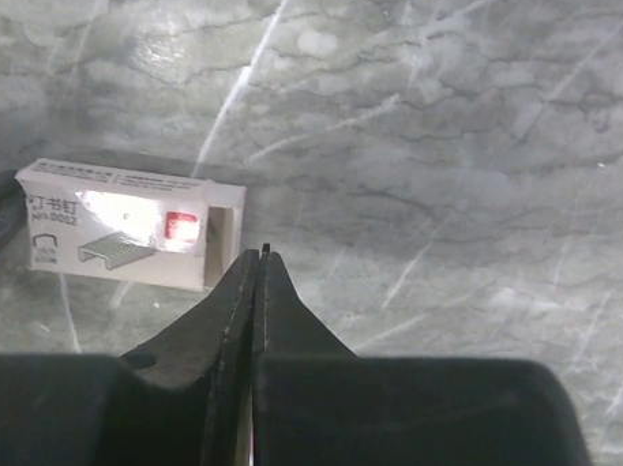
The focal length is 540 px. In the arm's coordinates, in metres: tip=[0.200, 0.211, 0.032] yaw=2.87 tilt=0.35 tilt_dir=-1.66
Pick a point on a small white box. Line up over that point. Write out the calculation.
Small white box: at (104, 222)
Where the gripper would land: (267, 222)
Error right in the picture ≈ -0.044 m
Error up in the picture ≈ 0.009 m
Picture right, in the arm's axes = (cos(yaw), sin(yaw)) = (cos(2.87), sin(2.87)) = (-0.963, 0.268)
Picture up, in the arm's axes = (-sin(yaw), cos(yaw)) = (-0.268, -0.963)
Move = error right * picture right + error up * picture up = -0.044 * (-0.963, 0.268) + 0.009 * (-0.268, -0.963) = (0.040, -0.020) m
New position = tip + move = (0.200, 0.211) + (0.040, -0.020) = (0.240, 0.191) m
Distance to move = sqrt(0.040^2 + (-0.020)^2) = 0.045 m
Already lined up (within 0.02 m)? 0.045 >= 0.02, so no
